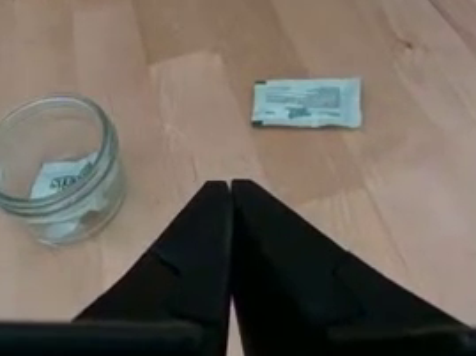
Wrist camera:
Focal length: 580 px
### How long is the green-and-white packet seen at column 294, row 101 in reality in mm?
61

### please estimate depth for the green-and-white packet seen at column 294, row 101
(Unit: mm)
337

